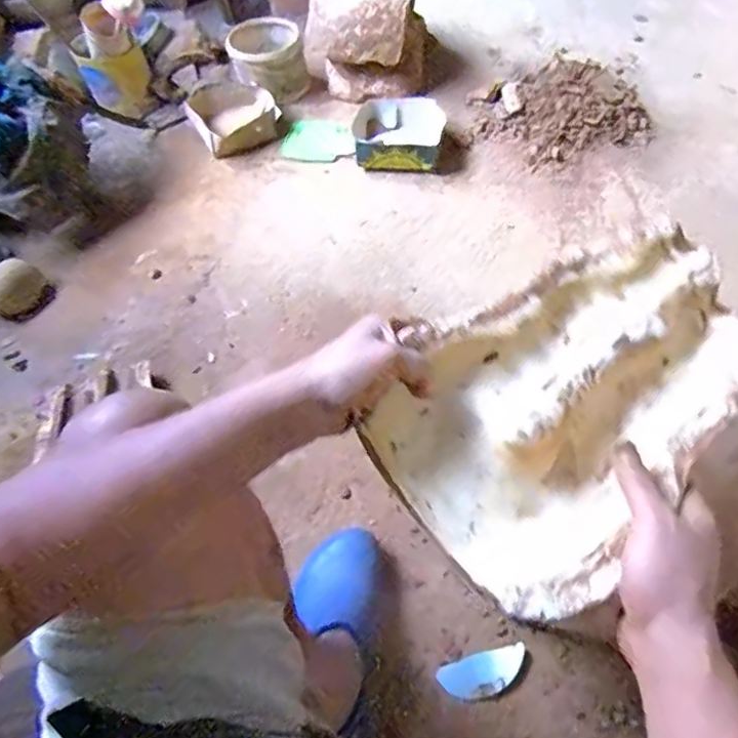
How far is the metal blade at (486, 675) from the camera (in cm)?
77.3
